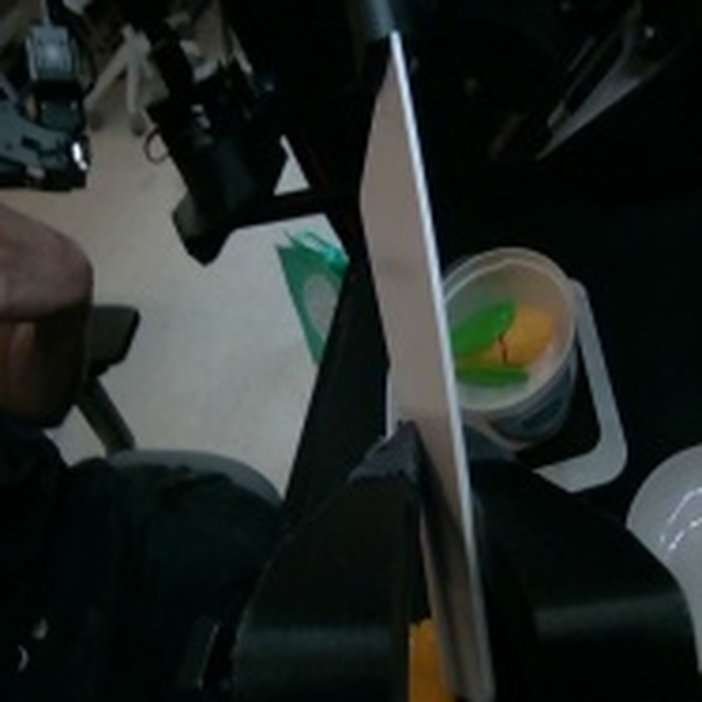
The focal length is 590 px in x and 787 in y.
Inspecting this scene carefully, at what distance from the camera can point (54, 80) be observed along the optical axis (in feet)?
1.931

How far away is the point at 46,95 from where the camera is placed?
592mm

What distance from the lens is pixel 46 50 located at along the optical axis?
588mm

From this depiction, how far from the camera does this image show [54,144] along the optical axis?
1.929ft

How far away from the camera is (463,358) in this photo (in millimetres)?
438

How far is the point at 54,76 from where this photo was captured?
1.929 ft

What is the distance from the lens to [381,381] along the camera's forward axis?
21.34 inches

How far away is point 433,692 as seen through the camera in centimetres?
36.3
